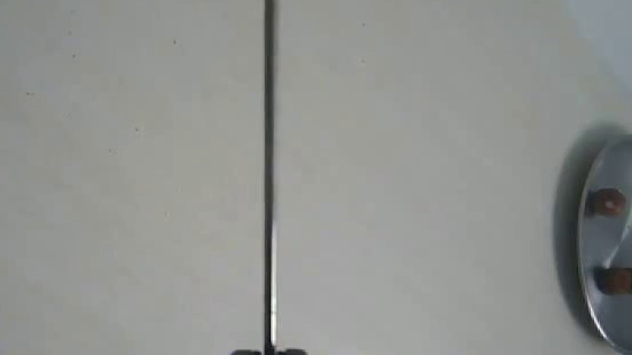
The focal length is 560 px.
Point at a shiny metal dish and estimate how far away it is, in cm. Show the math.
Location: (605, 220)
Opposite edges: (605, 148), (605, 338)
Apparent size = 338 − 148 = 190 px
Real size ≈ 16.1 cm
Distance from the camera = focal length × real size ÷ apparent size = 560 × 16.1 ÷ 190 = 47.5 cm
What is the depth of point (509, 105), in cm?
44.0
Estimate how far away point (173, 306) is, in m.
0.283
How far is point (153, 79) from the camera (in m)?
0.278
